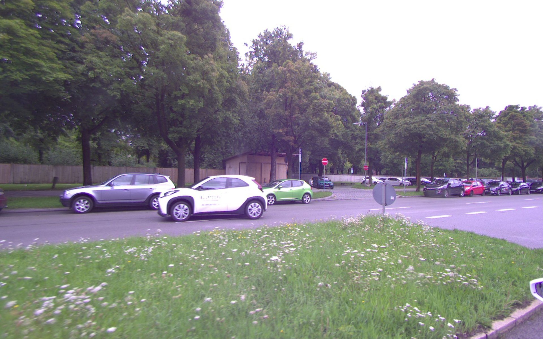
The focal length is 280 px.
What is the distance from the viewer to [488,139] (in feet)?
99.7

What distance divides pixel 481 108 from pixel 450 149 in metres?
5.36

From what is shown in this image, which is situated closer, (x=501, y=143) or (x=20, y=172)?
(x=20, y=172)

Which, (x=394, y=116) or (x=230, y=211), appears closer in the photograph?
(x=230, y=211)

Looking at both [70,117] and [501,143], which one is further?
[501,143]

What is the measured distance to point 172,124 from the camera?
1749cm

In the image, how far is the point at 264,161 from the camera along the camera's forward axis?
109 ft

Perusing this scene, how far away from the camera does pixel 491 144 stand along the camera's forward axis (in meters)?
29.7

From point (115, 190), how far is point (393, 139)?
27.3 metres

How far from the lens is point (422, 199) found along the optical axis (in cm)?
1879

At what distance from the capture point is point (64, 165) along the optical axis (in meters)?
28.0

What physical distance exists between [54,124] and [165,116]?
10.7m

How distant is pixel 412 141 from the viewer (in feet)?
90.4

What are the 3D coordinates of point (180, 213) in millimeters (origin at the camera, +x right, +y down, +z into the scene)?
(-3374, 1476, 10059)

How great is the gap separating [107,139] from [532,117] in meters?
65.2

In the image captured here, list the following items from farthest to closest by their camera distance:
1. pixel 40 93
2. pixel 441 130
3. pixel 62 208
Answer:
pixel 441 130 > pixel 40 93 > pixel 62 208

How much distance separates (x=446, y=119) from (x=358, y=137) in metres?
16.9

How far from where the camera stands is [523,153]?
36.3 metres

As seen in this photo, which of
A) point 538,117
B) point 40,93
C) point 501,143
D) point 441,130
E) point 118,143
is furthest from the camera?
point 118,143

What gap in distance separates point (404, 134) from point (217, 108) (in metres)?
20.1

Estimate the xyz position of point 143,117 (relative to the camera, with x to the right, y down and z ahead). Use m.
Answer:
(-10.91, -4.33, 23.40)

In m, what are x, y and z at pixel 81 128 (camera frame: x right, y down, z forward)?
(-13.74, -2.92, 19.88)

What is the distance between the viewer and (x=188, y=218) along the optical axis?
9091mm
